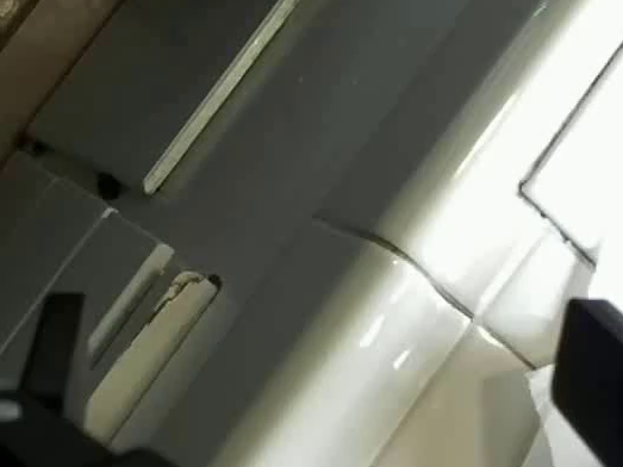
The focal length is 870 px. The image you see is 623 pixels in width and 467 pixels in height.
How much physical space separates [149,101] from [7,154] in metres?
0.465

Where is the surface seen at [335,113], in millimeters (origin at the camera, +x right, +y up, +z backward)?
(10, 57, -426)

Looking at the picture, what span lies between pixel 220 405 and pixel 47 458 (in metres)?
0.231

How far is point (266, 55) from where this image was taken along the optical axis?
56.6 cm

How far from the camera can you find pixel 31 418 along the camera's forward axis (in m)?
0.109

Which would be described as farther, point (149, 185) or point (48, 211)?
point (48, 211)

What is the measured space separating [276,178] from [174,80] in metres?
0.261

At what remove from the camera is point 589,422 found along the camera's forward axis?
0.159m

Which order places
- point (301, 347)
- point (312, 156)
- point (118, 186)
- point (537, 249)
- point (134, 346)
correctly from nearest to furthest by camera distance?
point (301, 347) → point (537, 249) → point (134, 346) → point (312, 156) → point (118, 186)

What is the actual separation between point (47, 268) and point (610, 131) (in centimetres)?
34.5

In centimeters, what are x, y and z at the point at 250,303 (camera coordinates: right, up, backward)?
(-2.5, -2.9, -36.0)

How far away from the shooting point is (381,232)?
32.2 centimetres

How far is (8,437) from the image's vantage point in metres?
0.105

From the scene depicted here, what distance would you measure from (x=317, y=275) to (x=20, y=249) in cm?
37.4

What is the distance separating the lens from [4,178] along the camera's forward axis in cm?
97.7

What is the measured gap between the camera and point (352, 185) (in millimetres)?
358

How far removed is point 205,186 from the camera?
50.0 cm

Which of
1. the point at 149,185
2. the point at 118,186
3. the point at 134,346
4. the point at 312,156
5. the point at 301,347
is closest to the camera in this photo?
the point at 301,347

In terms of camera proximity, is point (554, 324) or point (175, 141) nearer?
point (554, 324)

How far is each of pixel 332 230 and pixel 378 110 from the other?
7.3cm

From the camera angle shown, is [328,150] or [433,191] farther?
[328,150]

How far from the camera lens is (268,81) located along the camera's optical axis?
0.535 m

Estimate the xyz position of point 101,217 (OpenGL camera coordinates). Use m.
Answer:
(-0.130, 0.010, -0.530)
